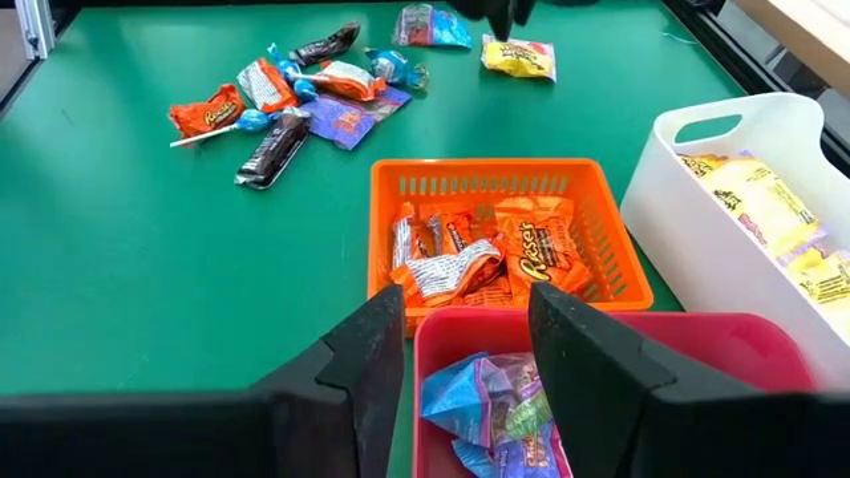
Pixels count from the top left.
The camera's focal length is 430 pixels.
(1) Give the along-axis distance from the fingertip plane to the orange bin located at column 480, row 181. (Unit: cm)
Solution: 19.4 centimetres.
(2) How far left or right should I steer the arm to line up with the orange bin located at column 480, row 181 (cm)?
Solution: 2.8 centimetres to the right.
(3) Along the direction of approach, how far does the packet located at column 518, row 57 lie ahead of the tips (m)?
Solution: 0.386 metres.
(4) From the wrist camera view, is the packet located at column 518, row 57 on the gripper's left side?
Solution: Nope.
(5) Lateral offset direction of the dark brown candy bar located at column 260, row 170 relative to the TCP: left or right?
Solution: Left.
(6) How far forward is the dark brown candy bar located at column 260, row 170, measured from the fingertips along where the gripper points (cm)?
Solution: 23.7 centimetres.
